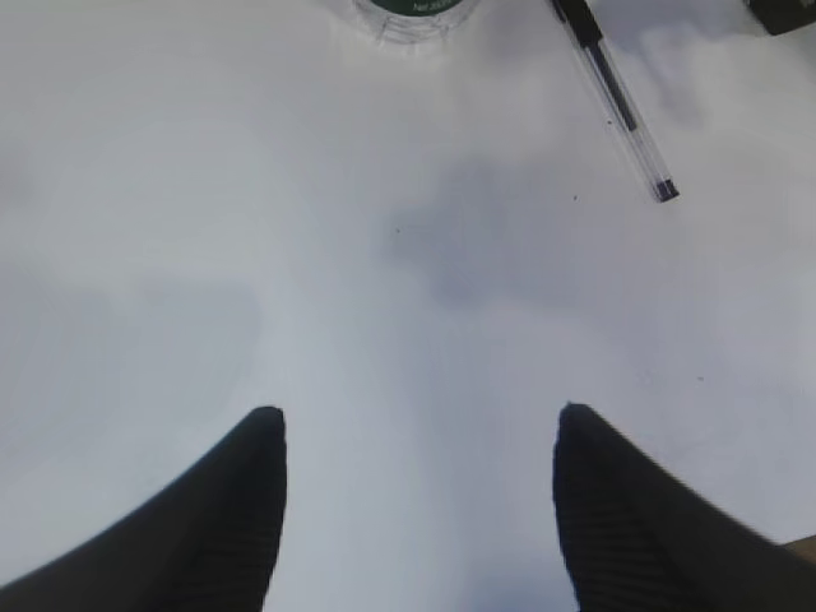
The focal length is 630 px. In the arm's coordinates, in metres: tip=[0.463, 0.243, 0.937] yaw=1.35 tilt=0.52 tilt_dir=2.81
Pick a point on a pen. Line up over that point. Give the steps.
Pen: at (582, 35)
Where the gripper would land: (391, 408)
Offset right in the picture: about 0.087 m
Offset up in the picture: about 0.175 m
Picture right, in the arm's axes = (cos(yaw), sin(yaw)) = (cos(1.35), sin(1.35)) = (0.219, 0.976)
Picture up, in the arm's axes = (-sin(yaw), cos(yaw)) = (-0.976, 0.219)
Move = offset right * picture right + offset up * picture up = 0.087 * (0.219, 0.976) + 0.175 * (-0.976, 0.219) = (-0.152, 0.123) m
Target = tip + move = (0.463, 0.243) + (-0.152, 0.123) = (0.311, 0.366) m
Distance to move = sqrt((-0.152)^2 + 0.123^2) = 0.196 m
Already lined up (within 0.02 m)? 0.196 >= 0.02, so no
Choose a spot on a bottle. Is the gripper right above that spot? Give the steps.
Bottle: at (406, 22)
Where the gripper would land: (391, 408)
Offset right in the picture: about 0.003 m
Offset up in the picture: about 0.167 m
Picture right, in the arm's axes = (cos(yaw), sin(yaw)) = (cos(1.35), sin(1.35)) = (0.219, 0.976)
Picture up, in the arm's axes = (-sin(yaw), cos(yaw)) = (-0.976, 0.219)
Move = offset right * picture right + offset up * picture up = 0.003 * (0.219, 0.976) + 0.167 * (-0.976, 0.219) = (-0.162, 0.040) m
Target = tip + move = (0.463, 0.243) + (-0.162, 0.040) = (0.301, 0.283) m
Distance to move = sqrt((-0.162)^2 + 0.040^2) = 0.167 m
Lined up (within 0.02 m)? 0.167 >= 0.02, so no
